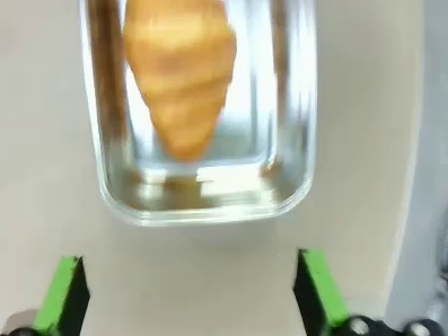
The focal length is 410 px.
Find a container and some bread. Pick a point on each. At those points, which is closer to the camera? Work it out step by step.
Container: at (196, 196), depth ≈ 26.8 cm
Bread: at (178, 54), depth ≈ 22.5 cm
Depths: 22.5 < 26.8
Closer: bread
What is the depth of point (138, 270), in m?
0.316
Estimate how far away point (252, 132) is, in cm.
28.5
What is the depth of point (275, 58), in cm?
26.5
